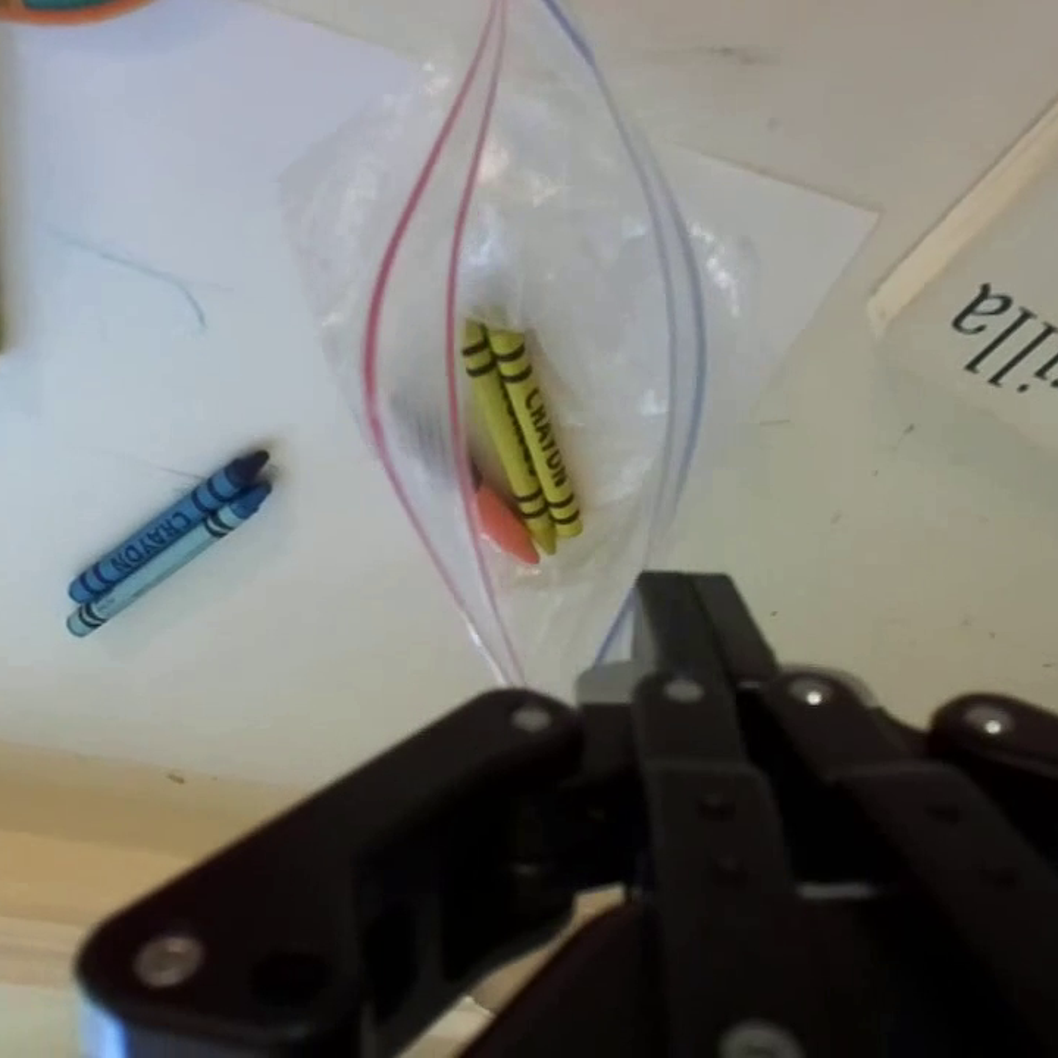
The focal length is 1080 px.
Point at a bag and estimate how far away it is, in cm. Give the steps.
Location: (591, 332)
Opposite edges: (363, 435), (693, 257)
Apparent size = √((693 - 363)² + (435 - 257)²) = 375 px
Actual size ≈ 9.6 cm
Depth = focal length · actual size / apparent size = 1080 · 9.6 / 375 = 27.6 cm
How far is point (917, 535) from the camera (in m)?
0.316
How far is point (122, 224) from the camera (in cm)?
24.3
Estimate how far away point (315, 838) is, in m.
0.099
